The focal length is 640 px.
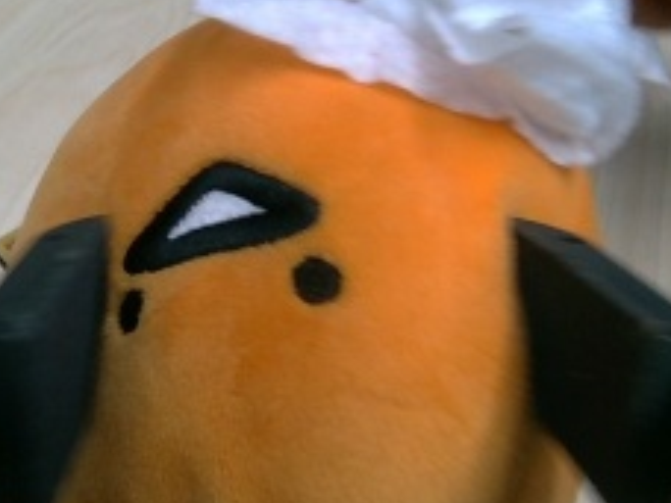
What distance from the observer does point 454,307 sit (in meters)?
0.09

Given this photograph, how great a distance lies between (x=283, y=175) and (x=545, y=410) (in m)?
0.05

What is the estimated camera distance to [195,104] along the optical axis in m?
0.09

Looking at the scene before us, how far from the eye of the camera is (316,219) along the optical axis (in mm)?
85

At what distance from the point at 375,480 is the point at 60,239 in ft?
0.18

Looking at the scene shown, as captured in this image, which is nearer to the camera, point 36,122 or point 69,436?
point 69,436

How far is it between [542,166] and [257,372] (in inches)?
2.11

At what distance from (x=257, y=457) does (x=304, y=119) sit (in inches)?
1.88

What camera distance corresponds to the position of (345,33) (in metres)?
0.11

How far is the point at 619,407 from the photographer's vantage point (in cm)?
7.6

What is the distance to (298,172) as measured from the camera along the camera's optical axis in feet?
0.28

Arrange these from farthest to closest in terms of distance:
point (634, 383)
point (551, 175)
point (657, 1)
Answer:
point (657, 1) → point (551, 175) → point (634, 383)

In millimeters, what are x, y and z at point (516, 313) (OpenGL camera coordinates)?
(24, -8, -91)

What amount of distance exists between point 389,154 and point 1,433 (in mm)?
69

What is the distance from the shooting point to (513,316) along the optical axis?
91 millimetres

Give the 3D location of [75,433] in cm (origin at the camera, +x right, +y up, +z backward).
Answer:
(-3.2, -2.3, -7.7)

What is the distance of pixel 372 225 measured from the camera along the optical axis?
0.09m

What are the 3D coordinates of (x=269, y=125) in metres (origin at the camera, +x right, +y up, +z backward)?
(-0.009, 0.018, -0.088)

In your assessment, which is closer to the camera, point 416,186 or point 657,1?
point 416,186

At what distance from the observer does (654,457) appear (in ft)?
0.25

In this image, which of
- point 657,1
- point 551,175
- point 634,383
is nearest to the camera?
point 634,383

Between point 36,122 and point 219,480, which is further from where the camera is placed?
point 36,122

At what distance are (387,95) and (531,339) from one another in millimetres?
45
